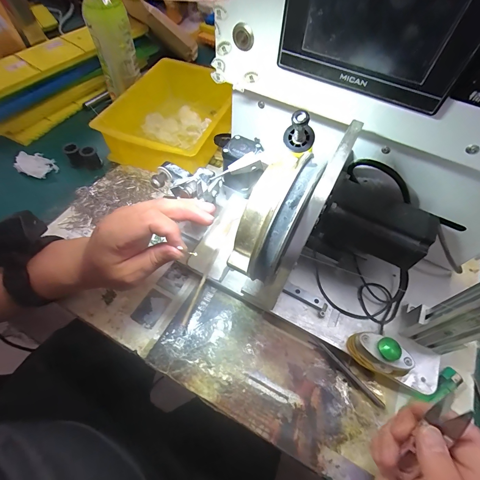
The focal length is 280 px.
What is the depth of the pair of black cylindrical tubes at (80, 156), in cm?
46.6
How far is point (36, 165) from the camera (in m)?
0.451
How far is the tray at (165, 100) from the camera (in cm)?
49.1
